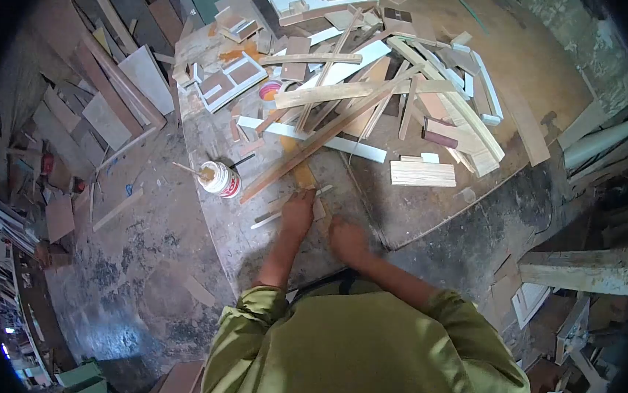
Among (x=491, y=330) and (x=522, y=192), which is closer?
(x=491, y=330)

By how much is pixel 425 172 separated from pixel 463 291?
53.34 inches

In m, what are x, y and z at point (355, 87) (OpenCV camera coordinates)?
(0.107, -0.285, 0.538)

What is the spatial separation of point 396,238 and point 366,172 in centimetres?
18.1

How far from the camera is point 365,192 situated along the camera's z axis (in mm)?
551

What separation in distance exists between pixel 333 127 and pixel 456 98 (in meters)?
0.409

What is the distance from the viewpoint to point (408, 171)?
53.8 cm

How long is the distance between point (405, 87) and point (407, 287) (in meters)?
0.513

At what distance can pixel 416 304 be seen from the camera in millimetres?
322

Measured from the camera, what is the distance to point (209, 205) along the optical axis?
0.628 m

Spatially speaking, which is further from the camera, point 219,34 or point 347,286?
point 219,34

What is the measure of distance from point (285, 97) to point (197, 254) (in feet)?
4.807

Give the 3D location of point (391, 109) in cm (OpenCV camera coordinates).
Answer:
(21.5, -24.4, 56.9)

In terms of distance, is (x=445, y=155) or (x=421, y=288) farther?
(x=445, y=155)

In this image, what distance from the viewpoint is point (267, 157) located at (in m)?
0.635

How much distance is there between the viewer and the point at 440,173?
0.535 metres

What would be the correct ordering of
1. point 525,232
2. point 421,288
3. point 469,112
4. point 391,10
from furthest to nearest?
point 525,232 → point 391,10 → point 469,112 → point 421,288

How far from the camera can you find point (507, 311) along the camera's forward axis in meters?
1.212

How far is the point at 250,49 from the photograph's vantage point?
2.388 ft

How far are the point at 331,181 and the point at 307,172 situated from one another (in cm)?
7.3

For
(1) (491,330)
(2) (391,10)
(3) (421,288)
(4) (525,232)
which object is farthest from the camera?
(4) (525,232)

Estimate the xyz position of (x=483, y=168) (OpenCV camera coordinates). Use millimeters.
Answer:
(498, -86, 523)

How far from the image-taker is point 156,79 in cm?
144.3
